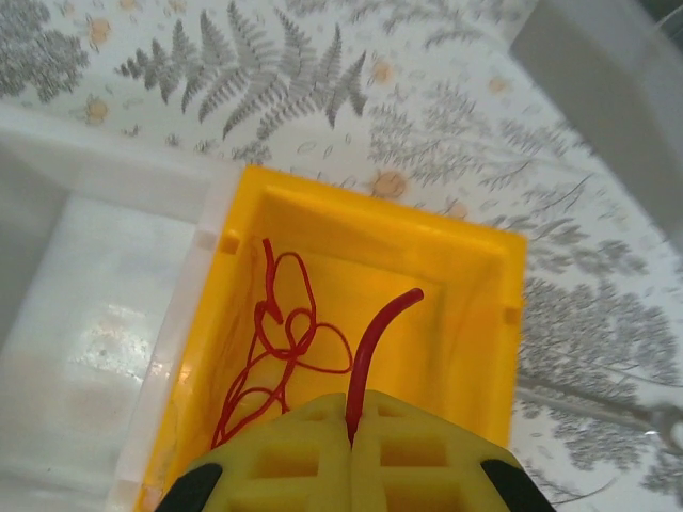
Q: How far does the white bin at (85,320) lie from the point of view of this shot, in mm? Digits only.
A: 219
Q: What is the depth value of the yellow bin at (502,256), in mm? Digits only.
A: 168
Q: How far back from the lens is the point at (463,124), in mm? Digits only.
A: 269
